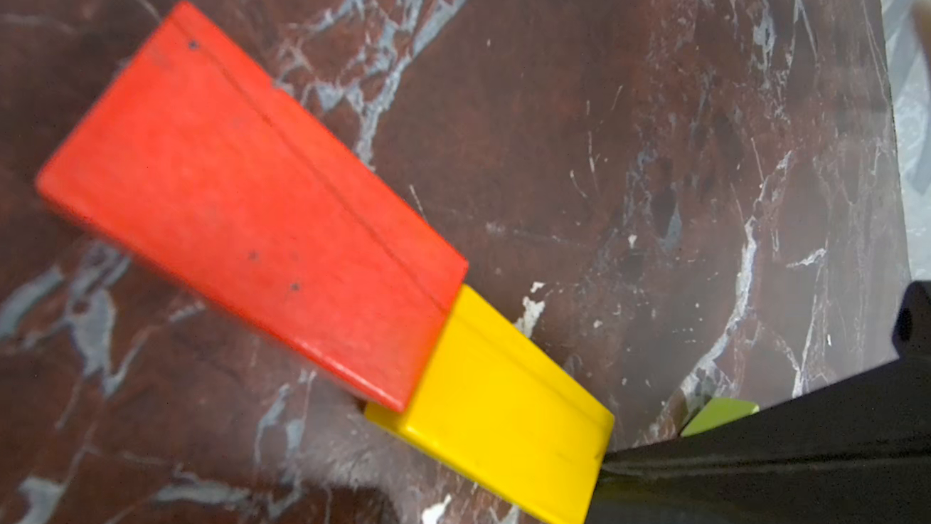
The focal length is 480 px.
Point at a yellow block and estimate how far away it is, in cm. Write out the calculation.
Position in the image: (499, 414)
Endpoints: (467, 476), (556, 365)
Size in the image = sqrt((556 - 467)^2 + (476 - 365)^2) = 142 px
Actual size: about 3.1 cm
Distance from the camera = focal length * actual size / size in the image = 480 * 3.1 / 142 = 10.5 cm
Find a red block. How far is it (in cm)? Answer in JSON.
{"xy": [200, 171], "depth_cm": 6.4}
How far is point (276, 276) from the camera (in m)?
0.070
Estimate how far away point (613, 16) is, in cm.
14.4
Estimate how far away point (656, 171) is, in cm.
15.8
